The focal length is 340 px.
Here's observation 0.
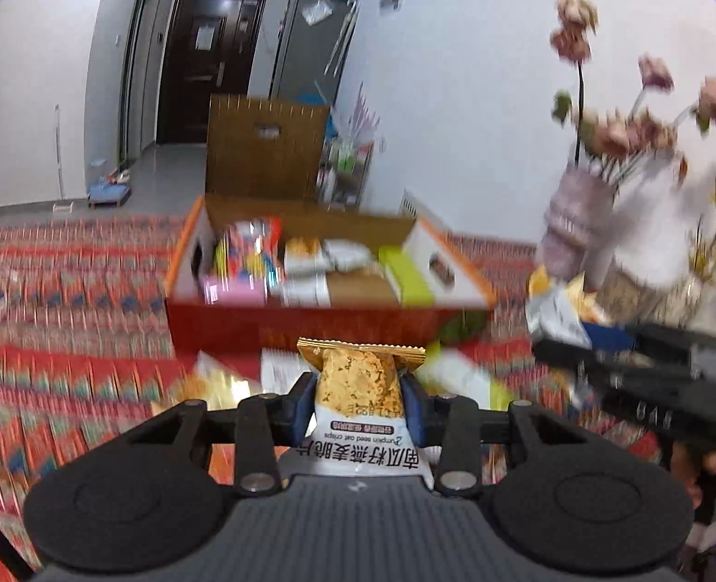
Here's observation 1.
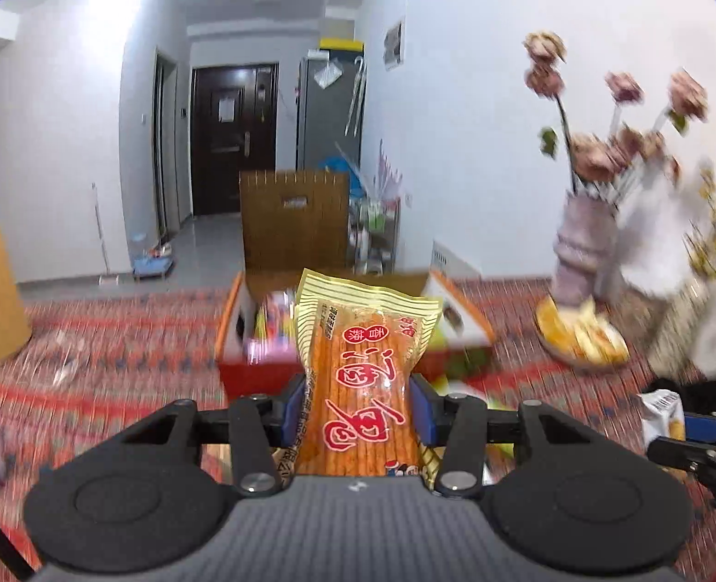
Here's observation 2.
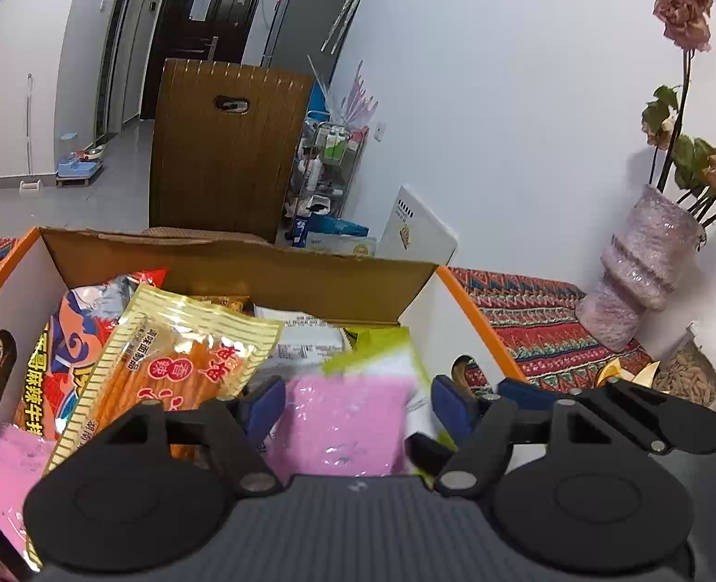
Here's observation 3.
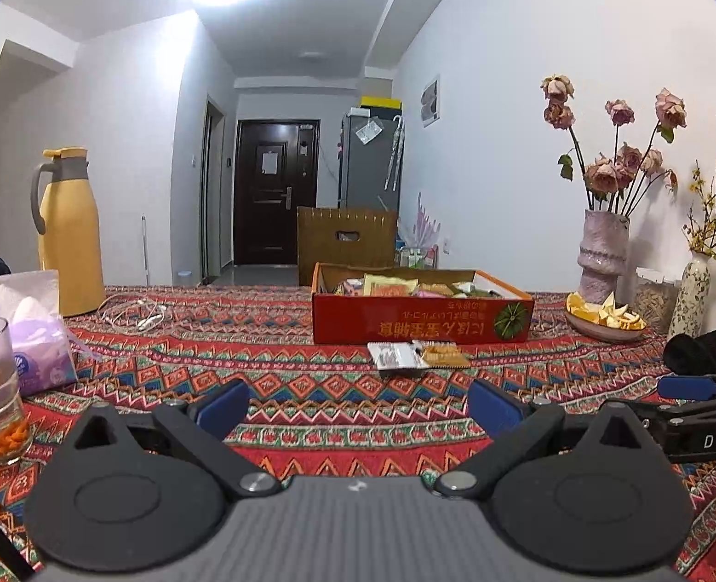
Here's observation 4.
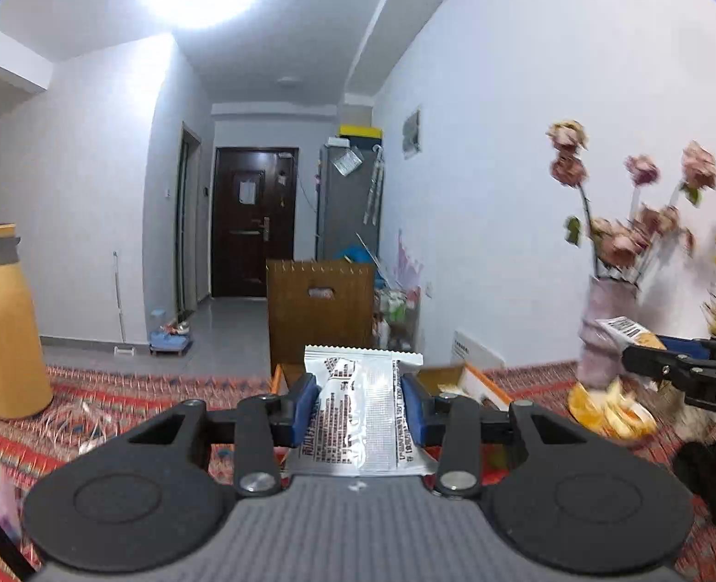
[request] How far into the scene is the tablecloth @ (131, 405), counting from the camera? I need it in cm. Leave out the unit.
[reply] 45.8
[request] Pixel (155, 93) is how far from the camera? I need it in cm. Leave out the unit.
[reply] 204.5
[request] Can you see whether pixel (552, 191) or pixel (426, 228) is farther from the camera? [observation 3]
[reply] pixel (426, 228)
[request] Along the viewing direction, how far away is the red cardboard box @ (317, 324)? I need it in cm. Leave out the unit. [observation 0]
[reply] 29.6
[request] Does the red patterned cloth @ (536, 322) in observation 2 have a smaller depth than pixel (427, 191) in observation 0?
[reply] Yes.
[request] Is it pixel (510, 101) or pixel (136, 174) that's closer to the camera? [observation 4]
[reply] pixel (510, 101)
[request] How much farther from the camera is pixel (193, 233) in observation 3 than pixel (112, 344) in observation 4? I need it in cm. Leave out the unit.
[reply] 79.3
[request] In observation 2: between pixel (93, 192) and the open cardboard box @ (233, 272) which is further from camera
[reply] pixel (93, 192)
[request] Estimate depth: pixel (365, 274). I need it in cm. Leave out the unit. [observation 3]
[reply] 62.4
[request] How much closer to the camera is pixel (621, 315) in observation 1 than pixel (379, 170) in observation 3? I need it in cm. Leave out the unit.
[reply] 251.6
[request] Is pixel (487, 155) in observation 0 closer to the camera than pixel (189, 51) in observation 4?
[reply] Yes.
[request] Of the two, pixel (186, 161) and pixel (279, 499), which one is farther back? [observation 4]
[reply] pixel (186, 161)
